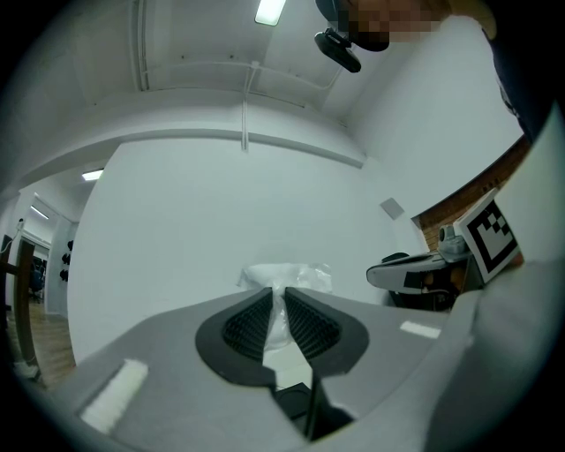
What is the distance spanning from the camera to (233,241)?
0.567m

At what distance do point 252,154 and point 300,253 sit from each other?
2.345 feet

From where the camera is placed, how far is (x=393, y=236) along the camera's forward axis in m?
1.023

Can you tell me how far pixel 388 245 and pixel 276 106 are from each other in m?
1.840

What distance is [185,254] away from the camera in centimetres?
47.5

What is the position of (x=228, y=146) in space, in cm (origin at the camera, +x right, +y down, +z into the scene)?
(-35.9, -53.0, 79.2)

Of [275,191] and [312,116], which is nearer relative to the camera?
[275,191]

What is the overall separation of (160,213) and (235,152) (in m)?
0.581

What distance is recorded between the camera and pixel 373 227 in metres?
0.954

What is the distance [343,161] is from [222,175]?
3.829ft

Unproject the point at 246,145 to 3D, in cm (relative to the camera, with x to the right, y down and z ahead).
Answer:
(-23.9, -55.4, 82.7)

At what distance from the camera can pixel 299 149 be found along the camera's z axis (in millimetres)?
1035

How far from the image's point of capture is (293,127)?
107.9 centimetres

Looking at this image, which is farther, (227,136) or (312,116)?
(312,116)

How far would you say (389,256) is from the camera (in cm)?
80.5

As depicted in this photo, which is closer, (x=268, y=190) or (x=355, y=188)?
(x=268, y=190)

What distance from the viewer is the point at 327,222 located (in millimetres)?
796
